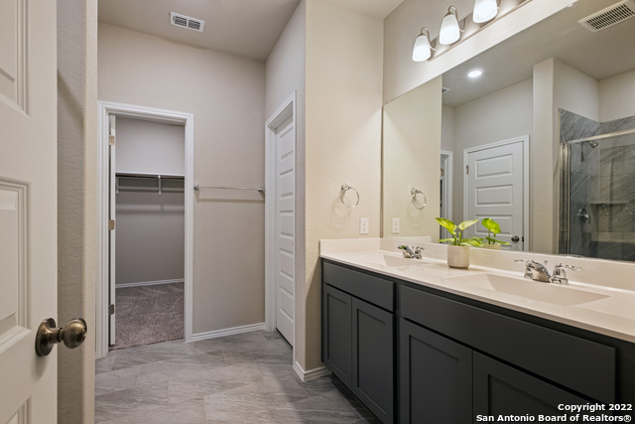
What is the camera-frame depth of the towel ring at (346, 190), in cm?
194.4
